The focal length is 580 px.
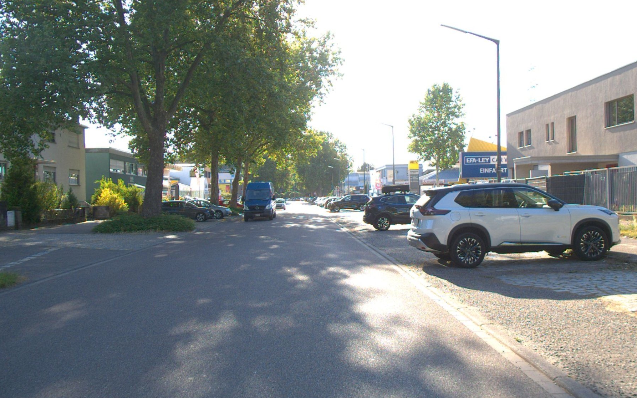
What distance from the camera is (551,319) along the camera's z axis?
6585mm

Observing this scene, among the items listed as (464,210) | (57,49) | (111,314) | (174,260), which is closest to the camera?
(111,314)

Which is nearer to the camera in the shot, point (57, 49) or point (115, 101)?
point (57, 49)

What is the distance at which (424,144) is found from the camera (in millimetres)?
71600

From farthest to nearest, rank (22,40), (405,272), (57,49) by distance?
1. (57,49)
2. (22,40)
3. (405,272)

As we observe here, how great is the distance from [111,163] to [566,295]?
58250mm

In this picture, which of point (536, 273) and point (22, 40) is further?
point (22, 40)

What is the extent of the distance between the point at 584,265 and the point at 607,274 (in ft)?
4.65

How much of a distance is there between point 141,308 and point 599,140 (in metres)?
33.7

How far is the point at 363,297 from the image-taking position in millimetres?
8322

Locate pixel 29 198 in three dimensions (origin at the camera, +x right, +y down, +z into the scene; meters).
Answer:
(-15.89, 0.00, 31.67)

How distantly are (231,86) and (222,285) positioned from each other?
66.3 ft

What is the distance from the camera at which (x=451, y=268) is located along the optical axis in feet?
38.1

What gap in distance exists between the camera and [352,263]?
12.7m

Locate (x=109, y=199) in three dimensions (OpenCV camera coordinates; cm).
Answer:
(-1685, 6, 4649)

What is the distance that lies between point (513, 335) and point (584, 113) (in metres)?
34.3

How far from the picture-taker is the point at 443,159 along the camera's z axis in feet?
231

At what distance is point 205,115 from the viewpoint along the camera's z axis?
54.8 m

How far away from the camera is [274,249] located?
1631 centimetres

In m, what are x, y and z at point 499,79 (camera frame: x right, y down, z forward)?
(8.62, -5.45, 27.42)

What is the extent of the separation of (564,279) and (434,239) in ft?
10.8

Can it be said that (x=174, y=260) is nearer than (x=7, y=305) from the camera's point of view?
No

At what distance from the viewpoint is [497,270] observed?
36.2ft
